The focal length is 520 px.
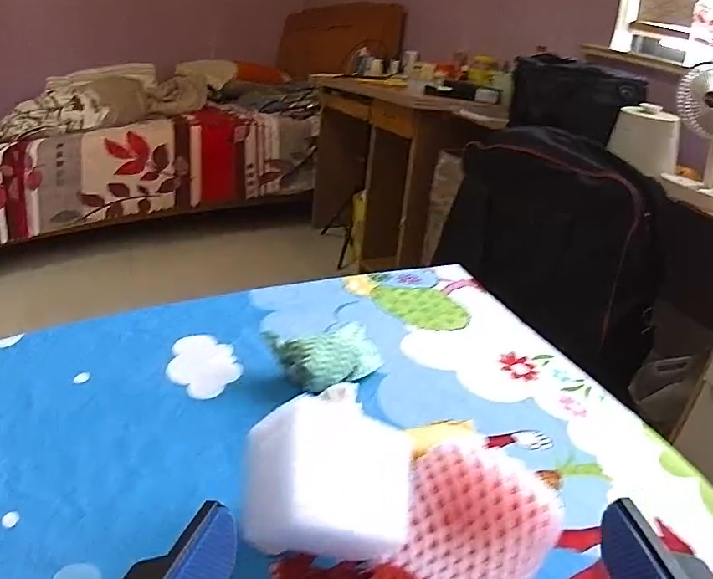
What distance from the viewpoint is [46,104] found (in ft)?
6.592

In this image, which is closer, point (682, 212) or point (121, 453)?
point (121, 453)

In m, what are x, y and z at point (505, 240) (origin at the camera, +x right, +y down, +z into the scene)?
(0.295, -0.103, 1.001)

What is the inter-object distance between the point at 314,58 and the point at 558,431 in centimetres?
292.0

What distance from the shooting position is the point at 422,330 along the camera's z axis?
1.557ft

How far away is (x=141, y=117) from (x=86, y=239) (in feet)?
2.040

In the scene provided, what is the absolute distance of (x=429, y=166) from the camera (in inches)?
60.93

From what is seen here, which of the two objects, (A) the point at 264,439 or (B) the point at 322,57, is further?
(B) the point at 322,57

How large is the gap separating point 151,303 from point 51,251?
2.689 feet

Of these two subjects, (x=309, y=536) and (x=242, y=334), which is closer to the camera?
(x=309, y=536)

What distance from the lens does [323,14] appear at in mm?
2758

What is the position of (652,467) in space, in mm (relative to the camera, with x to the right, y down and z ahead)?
(220, 127, 321)

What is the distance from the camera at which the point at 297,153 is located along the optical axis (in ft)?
7.373

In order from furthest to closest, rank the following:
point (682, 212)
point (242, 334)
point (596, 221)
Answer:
point (682, 212) → point (596, 221) → point (242, 334)

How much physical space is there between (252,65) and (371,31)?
0.973 meters

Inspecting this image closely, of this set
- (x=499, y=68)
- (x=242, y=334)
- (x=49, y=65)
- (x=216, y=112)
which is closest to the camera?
(x=242, y=334)

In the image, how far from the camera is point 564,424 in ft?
1.196

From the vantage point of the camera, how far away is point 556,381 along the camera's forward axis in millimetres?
416

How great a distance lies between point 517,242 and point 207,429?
31.15 inches

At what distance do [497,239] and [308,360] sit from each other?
2.425 feet

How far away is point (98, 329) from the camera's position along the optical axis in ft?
1.462

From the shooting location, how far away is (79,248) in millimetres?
2106

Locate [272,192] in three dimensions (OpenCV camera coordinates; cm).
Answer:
(-37.8, -43.6, 226.5)
